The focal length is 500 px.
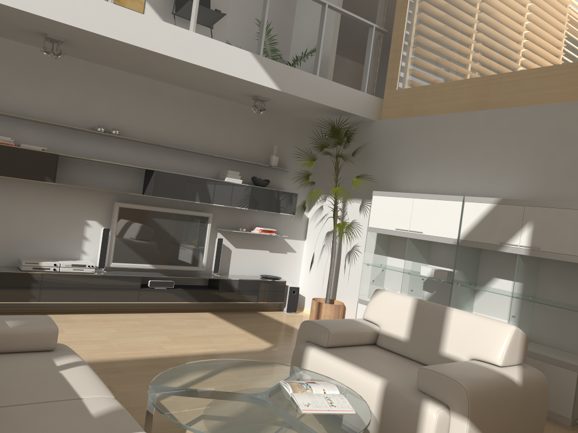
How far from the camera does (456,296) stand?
4.86 meters

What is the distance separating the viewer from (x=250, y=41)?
777 cm

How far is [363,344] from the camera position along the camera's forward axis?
3.88m

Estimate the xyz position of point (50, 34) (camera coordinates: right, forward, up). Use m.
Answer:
(-2.16, 4.54, 1.65)

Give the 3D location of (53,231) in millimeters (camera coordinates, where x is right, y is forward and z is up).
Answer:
(-2495, 5299, -158)

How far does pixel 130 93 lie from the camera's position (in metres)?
5.65

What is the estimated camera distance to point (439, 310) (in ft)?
11.9

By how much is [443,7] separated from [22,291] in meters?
5.54

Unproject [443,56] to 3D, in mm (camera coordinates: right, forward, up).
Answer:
(1794, 5796, 1853)

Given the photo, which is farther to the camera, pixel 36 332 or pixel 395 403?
pixel 395 403

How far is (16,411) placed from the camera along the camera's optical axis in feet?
6.66

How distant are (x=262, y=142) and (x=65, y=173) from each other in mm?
2528

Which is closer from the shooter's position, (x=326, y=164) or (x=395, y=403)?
(x=395, y=403)

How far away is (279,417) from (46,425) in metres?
1.04

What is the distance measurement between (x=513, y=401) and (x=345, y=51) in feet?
33.9

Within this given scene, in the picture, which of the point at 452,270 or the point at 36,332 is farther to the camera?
the point at 452,270

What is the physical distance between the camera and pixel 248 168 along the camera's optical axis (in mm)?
6651

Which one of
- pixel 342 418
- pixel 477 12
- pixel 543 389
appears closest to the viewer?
pixel 342 418

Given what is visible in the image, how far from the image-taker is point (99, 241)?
5.59 m

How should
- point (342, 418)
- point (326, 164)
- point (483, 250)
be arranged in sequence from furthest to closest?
1. point (326, 164)
2. point (483, 250)
3. point (342, 418)

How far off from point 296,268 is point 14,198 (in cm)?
375

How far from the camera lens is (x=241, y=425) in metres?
2.30

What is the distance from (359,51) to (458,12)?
638 cm
